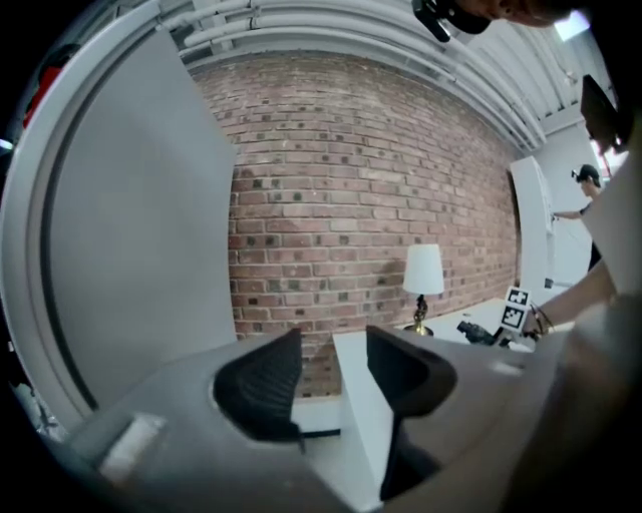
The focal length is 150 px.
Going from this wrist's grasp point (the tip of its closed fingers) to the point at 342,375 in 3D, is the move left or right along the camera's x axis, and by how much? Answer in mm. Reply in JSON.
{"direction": "right", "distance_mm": 33}

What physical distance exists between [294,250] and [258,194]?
0.862 ft

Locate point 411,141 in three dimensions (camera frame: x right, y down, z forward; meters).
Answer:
(0.436, -0.583, 0.625)

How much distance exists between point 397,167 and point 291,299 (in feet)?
2.435

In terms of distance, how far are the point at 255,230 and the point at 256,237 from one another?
2.7 cm

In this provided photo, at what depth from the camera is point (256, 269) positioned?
54.0cm

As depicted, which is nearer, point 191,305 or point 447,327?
point 191,305

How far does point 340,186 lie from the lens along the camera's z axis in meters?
0.579

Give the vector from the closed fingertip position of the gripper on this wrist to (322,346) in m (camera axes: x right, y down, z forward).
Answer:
(-0.032, 0.342, 0.471)

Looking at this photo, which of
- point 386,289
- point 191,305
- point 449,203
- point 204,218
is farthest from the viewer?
point 449,203

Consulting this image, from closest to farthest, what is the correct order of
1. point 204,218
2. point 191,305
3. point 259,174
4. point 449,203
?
point 191,305
point 204,218
point 259,174
point 449,203

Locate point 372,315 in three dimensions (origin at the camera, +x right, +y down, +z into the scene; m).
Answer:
(0.191, 0.267, 0.610)

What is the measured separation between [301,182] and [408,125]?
69.3 centimetres

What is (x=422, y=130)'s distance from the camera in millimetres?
636

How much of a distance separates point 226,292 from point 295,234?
1.038 ft

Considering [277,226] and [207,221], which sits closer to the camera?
[207,221]

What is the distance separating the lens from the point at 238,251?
0.529 m

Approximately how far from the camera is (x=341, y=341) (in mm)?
540

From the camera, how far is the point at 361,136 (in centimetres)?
58.7

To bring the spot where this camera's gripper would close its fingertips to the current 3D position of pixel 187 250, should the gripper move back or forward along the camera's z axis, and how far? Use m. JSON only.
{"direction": "forward", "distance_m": 0.151}

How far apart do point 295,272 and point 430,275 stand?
48.4cm

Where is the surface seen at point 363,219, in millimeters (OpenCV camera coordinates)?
(143, -135, 595)

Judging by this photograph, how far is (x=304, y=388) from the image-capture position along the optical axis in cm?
57.3

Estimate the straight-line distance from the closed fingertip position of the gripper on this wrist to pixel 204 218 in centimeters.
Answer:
41.4

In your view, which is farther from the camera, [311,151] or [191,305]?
[311,151]

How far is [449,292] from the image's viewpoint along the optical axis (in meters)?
0.674

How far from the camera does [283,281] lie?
55.6 centimetres
